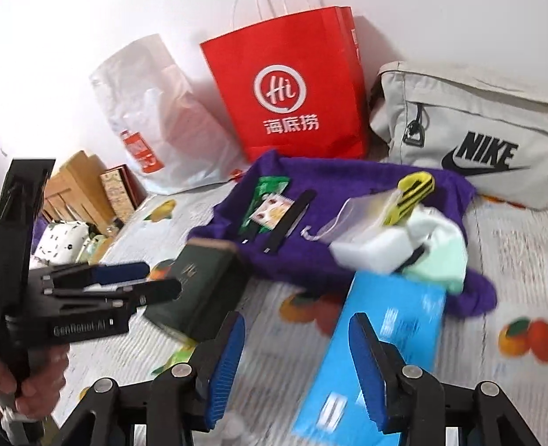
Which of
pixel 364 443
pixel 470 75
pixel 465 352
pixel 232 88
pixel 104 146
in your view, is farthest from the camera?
pixel 104 146

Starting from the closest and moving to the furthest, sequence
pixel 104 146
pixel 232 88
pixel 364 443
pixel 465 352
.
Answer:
pixel 364 443 < pixel 465 352 < pixel 232 88 < pixel 104 146

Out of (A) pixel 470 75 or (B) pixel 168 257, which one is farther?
(B) pixel 168 257

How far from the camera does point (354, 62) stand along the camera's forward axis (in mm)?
364

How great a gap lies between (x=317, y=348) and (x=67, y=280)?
246mm

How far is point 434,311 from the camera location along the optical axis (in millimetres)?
184

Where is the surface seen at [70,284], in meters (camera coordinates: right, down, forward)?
(-0.174, 0.046, 0.178)

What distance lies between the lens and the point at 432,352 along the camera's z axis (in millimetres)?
163

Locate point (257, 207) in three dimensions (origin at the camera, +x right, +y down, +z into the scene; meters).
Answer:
(-0.025, -0.024, 0.417)

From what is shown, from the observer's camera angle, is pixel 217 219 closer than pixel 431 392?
No

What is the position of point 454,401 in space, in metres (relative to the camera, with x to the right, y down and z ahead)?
(0.054, 0.053, 0.055)

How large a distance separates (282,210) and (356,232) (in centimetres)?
14.0

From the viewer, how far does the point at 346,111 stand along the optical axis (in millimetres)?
386

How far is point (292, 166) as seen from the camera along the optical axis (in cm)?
45.7

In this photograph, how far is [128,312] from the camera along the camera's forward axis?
0.144 m

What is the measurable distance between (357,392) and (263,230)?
10.49 inches

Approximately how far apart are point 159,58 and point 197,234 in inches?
12.23

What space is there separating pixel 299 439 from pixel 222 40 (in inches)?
20.67

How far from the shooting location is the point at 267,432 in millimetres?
200

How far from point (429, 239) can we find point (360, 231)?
0.082 meters

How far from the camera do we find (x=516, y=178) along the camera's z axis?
26.5 cm

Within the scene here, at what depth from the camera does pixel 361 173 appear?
401mm

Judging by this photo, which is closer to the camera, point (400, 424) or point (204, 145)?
point (400, 424)
